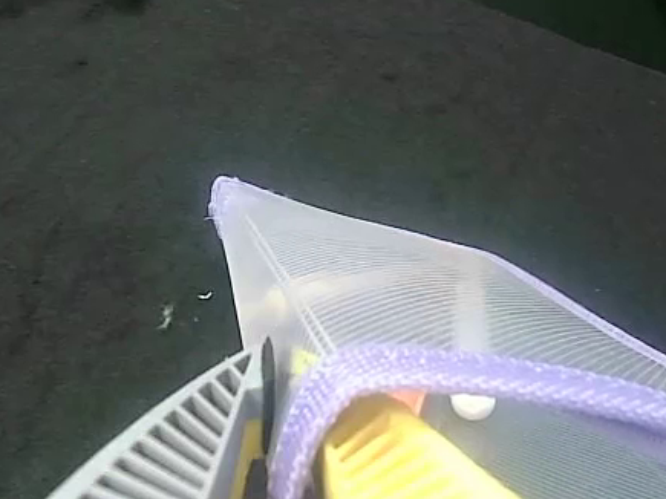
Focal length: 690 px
distance from camera to the point at (536, 207): 13 in
the point at (60, 340) depth (from camera): 11 in
sensor-to-point at (199, 317) distance: 11 in
